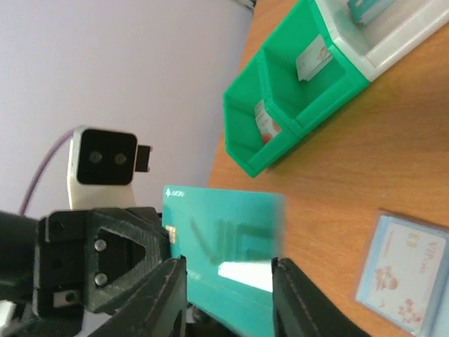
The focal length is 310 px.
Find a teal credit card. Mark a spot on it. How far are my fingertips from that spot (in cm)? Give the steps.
Where the fingertips would meet: pixel (228, 274), depth ≈ 9.5 cm
Teal credit card: pixel (226, 232), depth ≈ 12.4 cm
Ahead = object depth - fingertip depth = 12.4 - 9.5 = 2.9 cm
Right of the fingertips ≈ -0.1 cm
Down from the fingertips ≈ -0.7 cm
Straight-line distance = sqrt(ahead^2 + right^2 + down^2) = sqrt(2.9^2 + (-0.1)^2 + (-0.7)^2) = 3.0 cm
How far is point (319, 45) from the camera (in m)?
0.489
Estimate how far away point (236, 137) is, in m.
0.546
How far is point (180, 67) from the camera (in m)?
0.771
